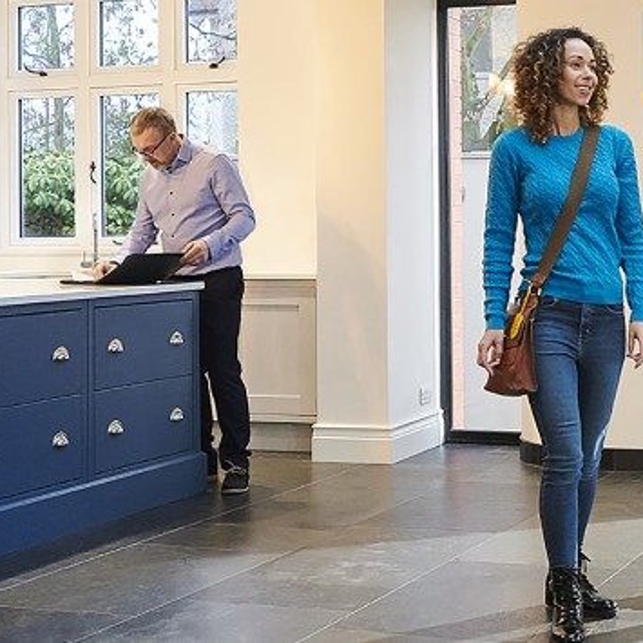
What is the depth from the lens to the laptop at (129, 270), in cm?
540.6
